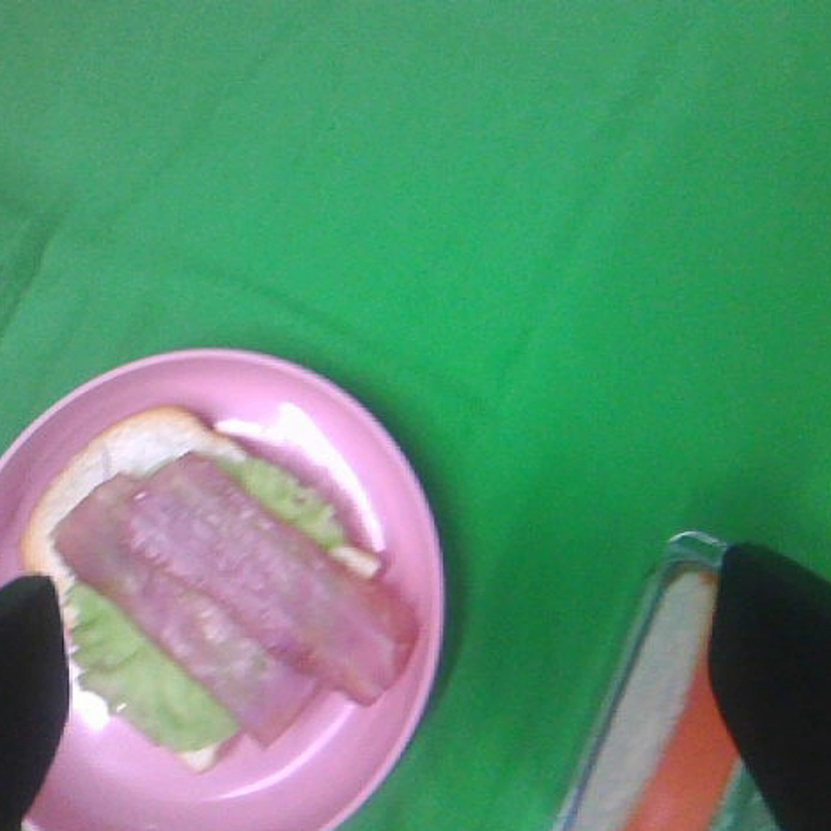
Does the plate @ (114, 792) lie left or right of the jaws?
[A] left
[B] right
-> A
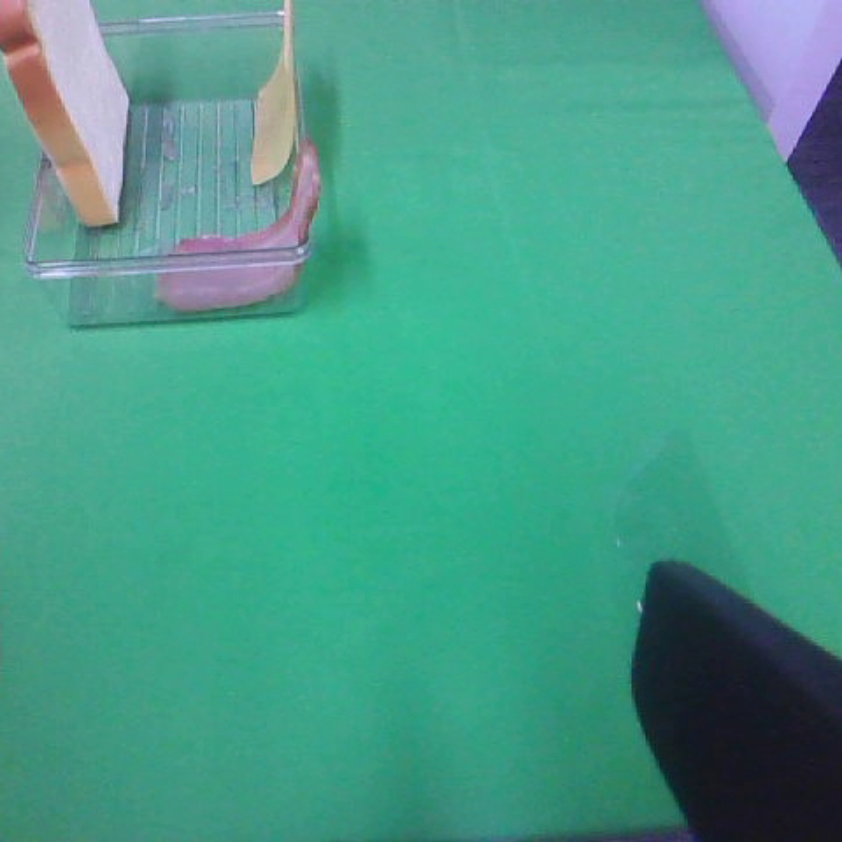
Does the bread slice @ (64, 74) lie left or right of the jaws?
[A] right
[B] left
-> B
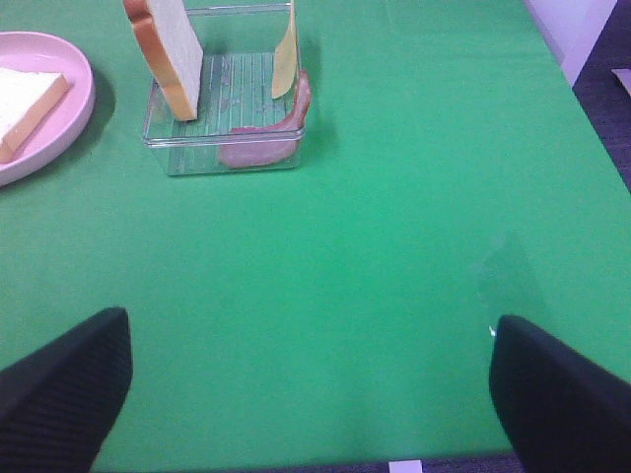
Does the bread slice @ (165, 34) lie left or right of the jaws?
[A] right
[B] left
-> B
